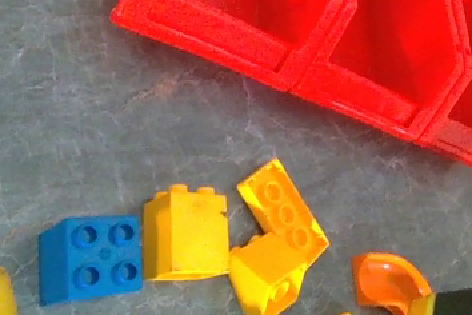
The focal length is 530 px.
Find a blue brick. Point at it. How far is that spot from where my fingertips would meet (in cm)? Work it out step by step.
Where the fingertips would meet: at (266, 291), depth ≈ 9.4 cm
Blue brick: at (90, 256), depth ≈ 21.1 cm
Ahead = object depth - fingertip depth = 21.1 - 9.4 = 11.7 cm
Right of the fingertips ≈ -7.0 cm
Down from the fingertips ≈ 3.0 cm
Total distance = sqrt(ahead^2 + right^2 + down^2) = sqrt(11.7^2 + (-7.0)^2 + 3.0^2) = 14.0 cm
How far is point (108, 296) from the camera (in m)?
0.25
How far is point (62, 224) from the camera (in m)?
0.21
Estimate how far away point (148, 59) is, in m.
0.31
